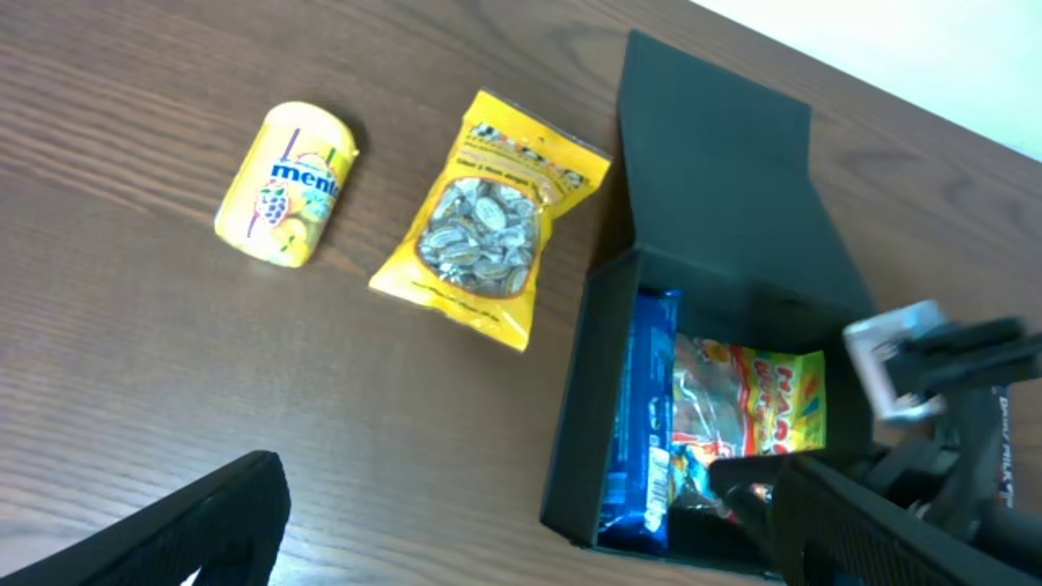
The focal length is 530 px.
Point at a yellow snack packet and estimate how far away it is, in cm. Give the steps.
Location: (523, 171)
Opposite edges: (446, 315), (543, 123)
Size in pixels = √((543 - 446)² + (315 - 123)²) = 215 px
True size ≈ 15.8 cm
Distance from the camera = focal length × true size / size in pixels = 530 × 15.8 / 215 = 38.9 cm
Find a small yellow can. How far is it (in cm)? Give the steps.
Location: (280, 197)
Opposite edges: (254, 256), (321, 110)
Size in pixels = √((321 - 254)² + (256 - 110)²) = 161 px
True size ≈ 9.7 cm
Distance from the camera = focal length × true size / size in pixels = 530 × 9.7 / 161 = 31.9 cm
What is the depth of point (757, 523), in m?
0.245
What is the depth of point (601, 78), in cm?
45.6
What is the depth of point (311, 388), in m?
0.338
